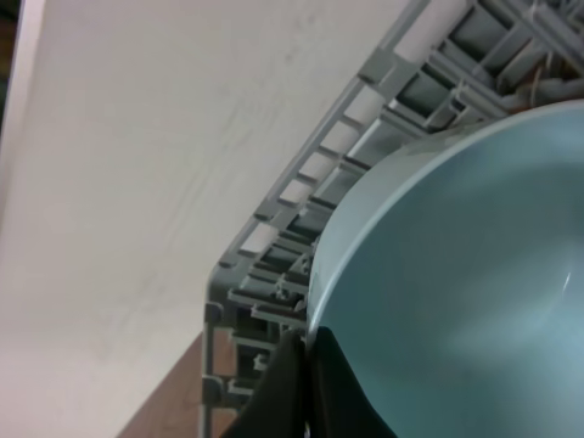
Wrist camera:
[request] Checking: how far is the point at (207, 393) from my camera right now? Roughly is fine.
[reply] Maybe 42 cm.
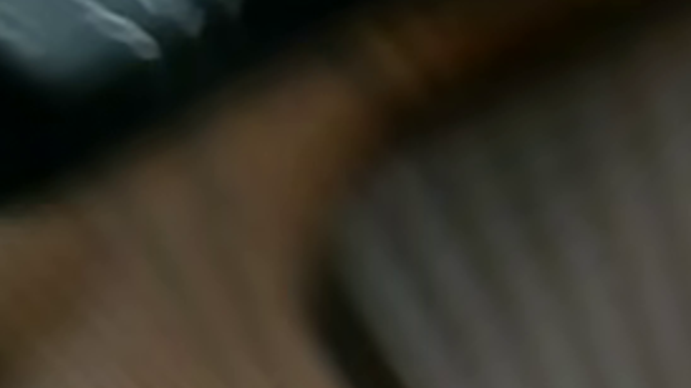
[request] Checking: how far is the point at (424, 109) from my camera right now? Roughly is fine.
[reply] Maybe 21 cm.
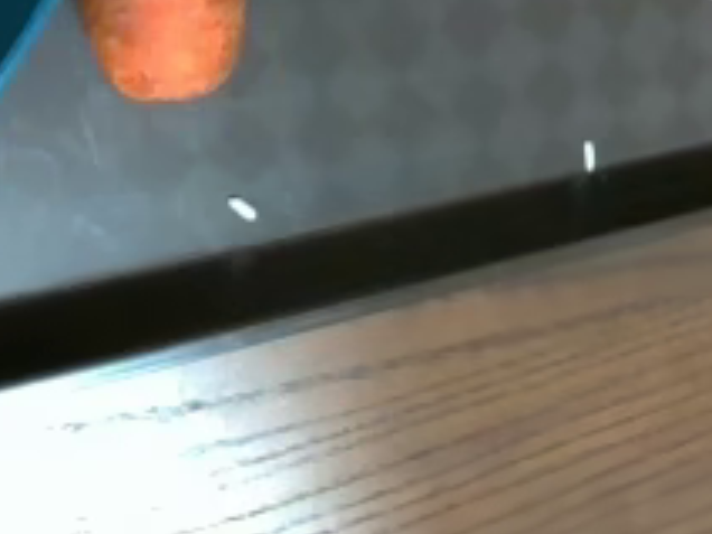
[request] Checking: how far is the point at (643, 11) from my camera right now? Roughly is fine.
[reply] Maybe 24 cm.
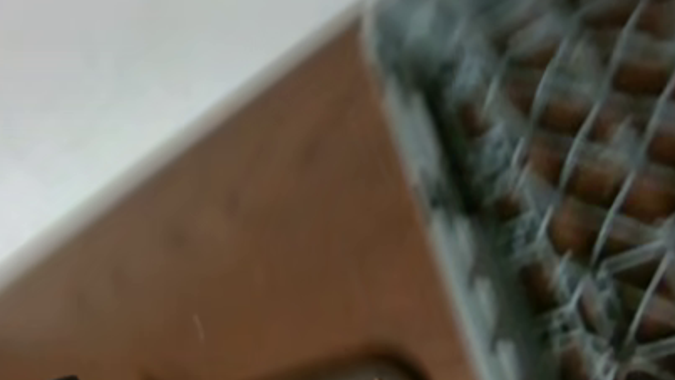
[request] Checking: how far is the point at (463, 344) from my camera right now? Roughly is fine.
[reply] Maybe 40 cm.
